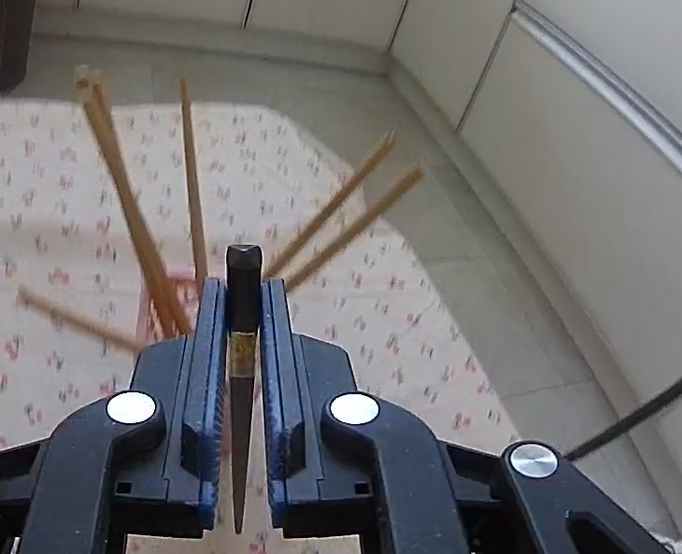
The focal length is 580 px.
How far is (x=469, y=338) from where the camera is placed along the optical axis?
35.93 inches

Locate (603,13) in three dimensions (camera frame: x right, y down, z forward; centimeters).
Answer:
(45.3, -40.3, 81.4)

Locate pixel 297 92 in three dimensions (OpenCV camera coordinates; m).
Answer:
(-0.097, -0.429, 1.291)

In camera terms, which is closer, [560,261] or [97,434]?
[97,434]

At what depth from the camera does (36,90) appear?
0.97m

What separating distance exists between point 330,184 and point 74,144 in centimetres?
26.8

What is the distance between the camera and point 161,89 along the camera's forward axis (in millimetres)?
1115

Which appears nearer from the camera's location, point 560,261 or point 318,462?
point 318,462

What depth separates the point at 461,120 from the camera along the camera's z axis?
118.7 centimetres

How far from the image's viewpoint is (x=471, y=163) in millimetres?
1218

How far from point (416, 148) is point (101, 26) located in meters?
0.78

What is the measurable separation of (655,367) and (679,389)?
67.5 centimetres

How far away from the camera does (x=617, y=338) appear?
0.85 metres

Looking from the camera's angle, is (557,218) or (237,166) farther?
(557,218)

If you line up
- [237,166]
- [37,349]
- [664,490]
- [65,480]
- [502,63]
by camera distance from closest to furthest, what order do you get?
[65,480] < [37,349] < [237,166] < [664,490] < [502,63]

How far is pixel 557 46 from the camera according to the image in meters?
0.92

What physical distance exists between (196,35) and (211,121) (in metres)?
0.75

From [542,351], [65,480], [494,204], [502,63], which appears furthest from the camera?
[494,204]

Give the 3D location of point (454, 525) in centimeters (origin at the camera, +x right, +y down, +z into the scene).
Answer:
(1.4, 3.0, 6.4)

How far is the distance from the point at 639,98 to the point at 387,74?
0.83 metres

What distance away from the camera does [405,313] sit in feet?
1.71

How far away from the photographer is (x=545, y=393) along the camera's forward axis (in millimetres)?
877

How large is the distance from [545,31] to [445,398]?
0.77 m
